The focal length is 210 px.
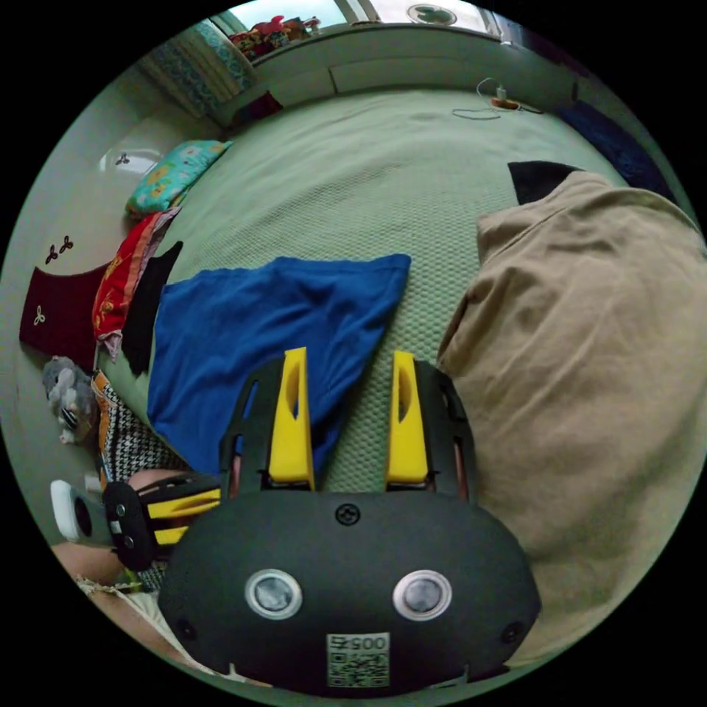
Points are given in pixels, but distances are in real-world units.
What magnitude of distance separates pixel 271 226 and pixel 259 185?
19.4 cm

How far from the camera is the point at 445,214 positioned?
0.204 metres

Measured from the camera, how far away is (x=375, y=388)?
0.192m

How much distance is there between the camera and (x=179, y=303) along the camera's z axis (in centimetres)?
29.9

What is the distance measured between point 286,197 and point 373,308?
293 mm

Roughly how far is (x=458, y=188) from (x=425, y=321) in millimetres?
218

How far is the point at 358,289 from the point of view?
0.679 feet

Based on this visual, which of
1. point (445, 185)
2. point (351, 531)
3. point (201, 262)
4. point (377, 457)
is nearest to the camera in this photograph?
point (351, 531)

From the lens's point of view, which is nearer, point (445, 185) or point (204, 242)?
point (445, 185)

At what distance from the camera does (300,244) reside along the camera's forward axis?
0.260m

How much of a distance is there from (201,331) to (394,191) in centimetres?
35.7

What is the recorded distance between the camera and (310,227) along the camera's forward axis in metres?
0.264

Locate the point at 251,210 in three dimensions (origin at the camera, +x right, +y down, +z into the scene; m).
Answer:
(-0.206, -0.290, 0.315)

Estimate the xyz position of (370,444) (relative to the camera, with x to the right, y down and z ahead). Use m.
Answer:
(0.013, 0.080, 0.183)

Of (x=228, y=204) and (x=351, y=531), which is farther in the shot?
(x=228, y=204)

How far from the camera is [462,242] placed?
19.0cm

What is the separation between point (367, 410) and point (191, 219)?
738 mm

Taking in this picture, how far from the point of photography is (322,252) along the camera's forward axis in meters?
0.244

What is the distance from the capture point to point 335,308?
213mm

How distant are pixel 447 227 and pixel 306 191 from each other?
0.817 feet

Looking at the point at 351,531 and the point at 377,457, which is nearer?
the point at 351,531

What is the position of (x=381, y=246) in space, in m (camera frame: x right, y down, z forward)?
(0.030, -0.131, 0.220)

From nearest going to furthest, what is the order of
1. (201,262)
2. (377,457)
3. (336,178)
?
(377,457) → (336,178) → (201,262)
